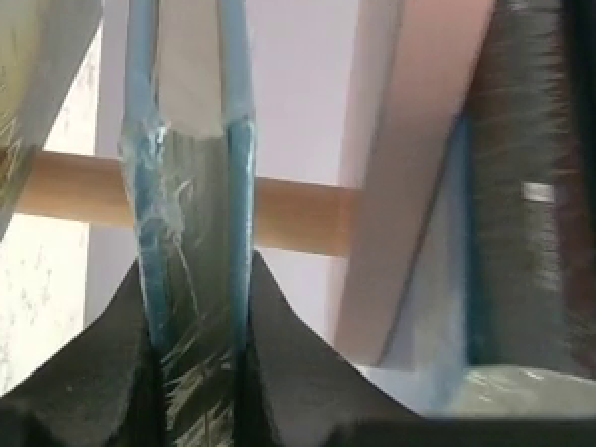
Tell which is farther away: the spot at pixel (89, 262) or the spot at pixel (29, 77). the spot at pixel (89, 262)
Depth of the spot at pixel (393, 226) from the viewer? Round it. approximately 19 cm
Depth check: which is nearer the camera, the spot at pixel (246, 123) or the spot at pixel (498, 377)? the spot at pixel (246, 123)
